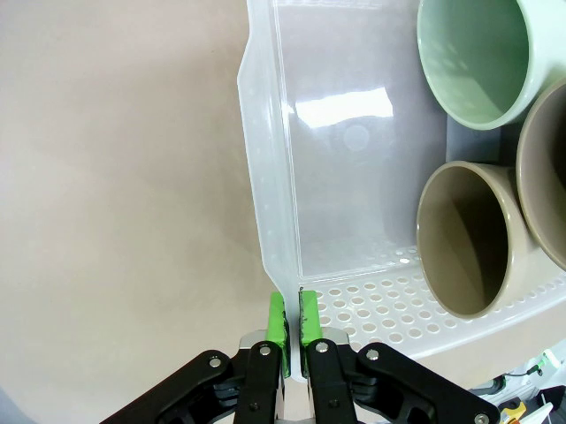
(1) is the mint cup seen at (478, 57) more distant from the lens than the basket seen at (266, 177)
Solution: yes
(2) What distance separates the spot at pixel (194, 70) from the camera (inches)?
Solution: 6.1 in
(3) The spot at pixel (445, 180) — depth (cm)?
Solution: 16.5 cm
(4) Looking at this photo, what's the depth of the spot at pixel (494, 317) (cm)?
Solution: 15.4 cm
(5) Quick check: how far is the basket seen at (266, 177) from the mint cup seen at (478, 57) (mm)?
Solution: 154 mm
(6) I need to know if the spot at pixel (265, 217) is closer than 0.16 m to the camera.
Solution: yes
